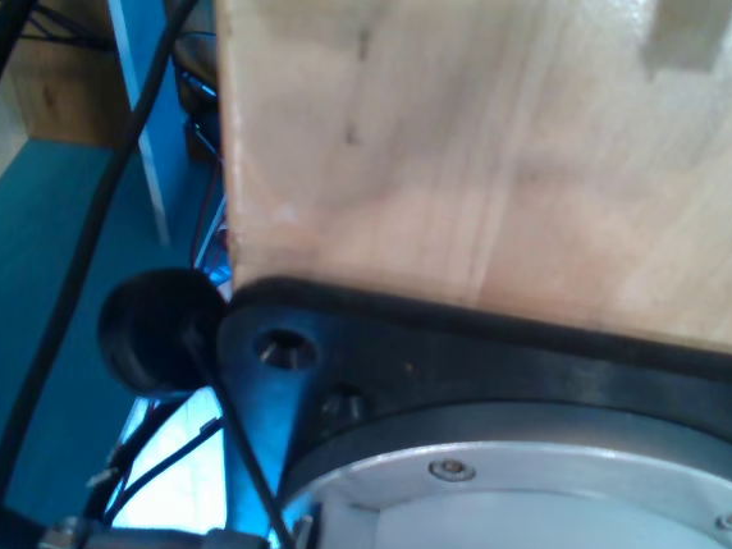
1. How much distance separates the camera from the black base plate at pixel 483,352? Say it as you would aloud.
Twelve centimetres.
2. Tell me the distance between the camera and the wooden board at pixel 508,136. Say it as you would aloud.
Ten centimetres.
3. Distance of the spot at pixel 412,486 from the lens? Say it as you would aloud.
Fifteen centimetres.
